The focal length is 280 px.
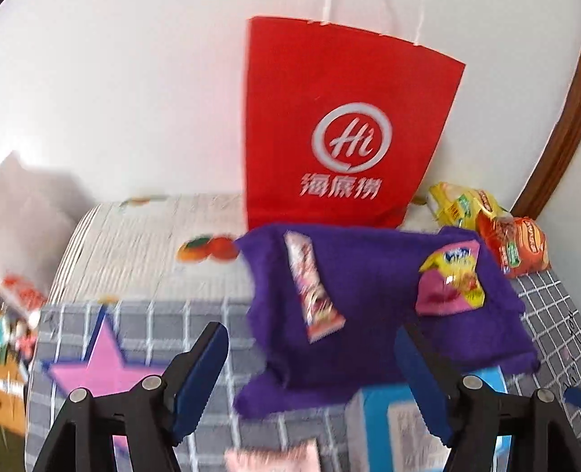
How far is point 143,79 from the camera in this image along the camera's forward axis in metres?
0.292

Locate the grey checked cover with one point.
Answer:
[560,297]

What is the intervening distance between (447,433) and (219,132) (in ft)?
1.334

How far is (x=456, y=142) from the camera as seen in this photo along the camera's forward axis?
0.431 meters

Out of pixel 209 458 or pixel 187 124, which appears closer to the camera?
pixel 209 458

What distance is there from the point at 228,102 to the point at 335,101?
0.561 ft

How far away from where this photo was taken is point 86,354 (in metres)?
0.224

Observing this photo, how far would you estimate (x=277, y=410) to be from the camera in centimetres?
21.1

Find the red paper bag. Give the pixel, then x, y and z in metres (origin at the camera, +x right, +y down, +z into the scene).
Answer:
(339, 121), at (0.048, -0.116, 0.260)

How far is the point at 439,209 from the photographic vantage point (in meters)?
0.437

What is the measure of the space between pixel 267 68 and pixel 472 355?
0.378m

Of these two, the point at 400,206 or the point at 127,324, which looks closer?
the point at 127,324

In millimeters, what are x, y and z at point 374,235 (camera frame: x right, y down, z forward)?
(111, -2, 353)

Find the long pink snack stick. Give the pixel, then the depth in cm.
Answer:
(312, 288), 29.0 cm

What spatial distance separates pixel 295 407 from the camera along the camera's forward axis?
8.25 inches

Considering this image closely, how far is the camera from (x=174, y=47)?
0.272 meters

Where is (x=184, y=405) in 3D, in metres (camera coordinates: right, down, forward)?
(-0.032, 0.048, 0.065)

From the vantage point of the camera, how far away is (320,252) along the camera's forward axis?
1.134ft

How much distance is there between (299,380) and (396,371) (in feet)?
0.341

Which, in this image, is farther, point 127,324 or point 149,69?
point 149,69
